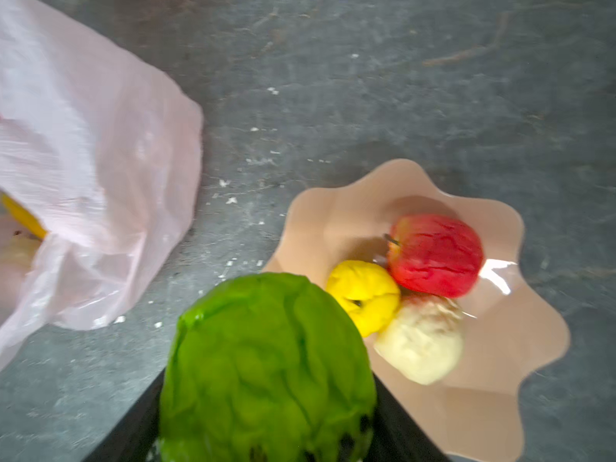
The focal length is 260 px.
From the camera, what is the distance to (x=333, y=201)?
26.5cm

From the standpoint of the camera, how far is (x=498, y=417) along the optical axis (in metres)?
0.238

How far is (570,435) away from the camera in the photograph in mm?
292

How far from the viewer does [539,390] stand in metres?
0.296

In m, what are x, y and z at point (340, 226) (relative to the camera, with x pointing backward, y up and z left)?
(-0.283, 0.005, -0.033)

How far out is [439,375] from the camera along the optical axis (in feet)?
0.744

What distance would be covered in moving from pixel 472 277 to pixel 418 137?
6.71 inches

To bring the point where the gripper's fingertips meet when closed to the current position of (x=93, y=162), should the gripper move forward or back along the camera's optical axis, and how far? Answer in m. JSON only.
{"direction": "forward", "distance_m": 0.058}

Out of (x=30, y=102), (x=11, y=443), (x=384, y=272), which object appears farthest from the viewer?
(x=11, y=443)

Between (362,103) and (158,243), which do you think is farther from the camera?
(362,103)

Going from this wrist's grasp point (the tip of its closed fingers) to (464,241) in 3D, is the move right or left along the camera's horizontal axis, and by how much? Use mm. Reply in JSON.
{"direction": "right", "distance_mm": 134}

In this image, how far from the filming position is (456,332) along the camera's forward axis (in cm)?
22.9

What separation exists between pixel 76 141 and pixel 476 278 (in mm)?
302

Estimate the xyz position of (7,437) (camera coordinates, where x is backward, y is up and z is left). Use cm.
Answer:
(-27.5, -24.2, 37.6)

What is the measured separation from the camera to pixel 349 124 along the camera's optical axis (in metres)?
0.325

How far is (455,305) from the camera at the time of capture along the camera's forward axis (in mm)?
241

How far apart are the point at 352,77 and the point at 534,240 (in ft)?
0.871

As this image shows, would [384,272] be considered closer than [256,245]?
Yes

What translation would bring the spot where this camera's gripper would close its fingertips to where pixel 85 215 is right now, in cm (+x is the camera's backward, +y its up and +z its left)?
(-6.4, 6.1, 14.0)

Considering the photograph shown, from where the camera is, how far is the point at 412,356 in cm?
22.8

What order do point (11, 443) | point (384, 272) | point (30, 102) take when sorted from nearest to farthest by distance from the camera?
point (30, 102), point (384, 272), point (11, 443)

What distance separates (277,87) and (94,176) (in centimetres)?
24.5

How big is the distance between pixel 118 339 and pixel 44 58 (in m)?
0.283

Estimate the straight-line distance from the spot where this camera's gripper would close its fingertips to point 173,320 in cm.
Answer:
25.6

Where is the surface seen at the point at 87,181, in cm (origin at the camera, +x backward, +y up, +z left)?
(-15.3, 3.1, 14.6)

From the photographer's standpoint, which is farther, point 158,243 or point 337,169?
point 337,169

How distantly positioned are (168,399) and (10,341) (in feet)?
0.737
